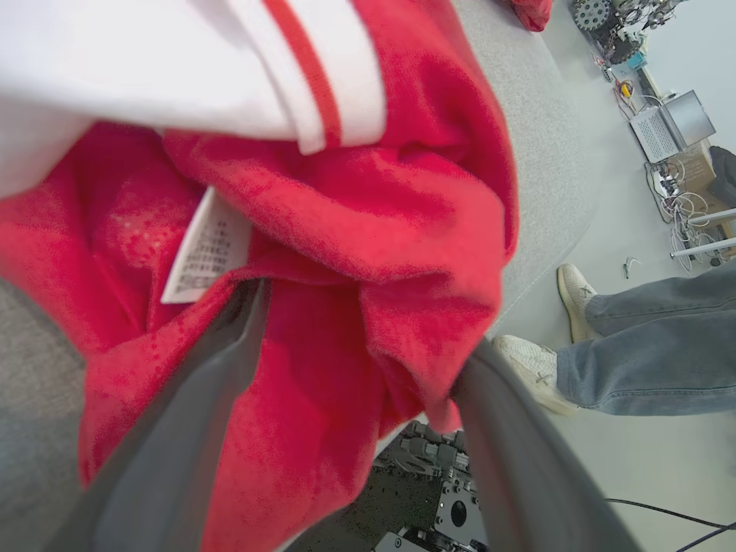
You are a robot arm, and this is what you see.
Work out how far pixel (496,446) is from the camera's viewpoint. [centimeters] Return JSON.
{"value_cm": 7}
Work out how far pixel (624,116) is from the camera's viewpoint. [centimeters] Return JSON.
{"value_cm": 236}
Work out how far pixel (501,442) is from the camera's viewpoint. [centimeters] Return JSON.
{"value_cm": 7}
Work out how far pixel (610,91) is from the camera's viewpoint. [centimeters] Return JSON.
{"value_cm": 234}
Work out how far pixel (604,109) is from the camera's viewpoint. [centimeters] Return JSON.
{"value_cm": 208}
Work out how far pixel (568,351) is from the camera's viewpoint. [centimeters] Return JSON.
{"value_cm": 75}
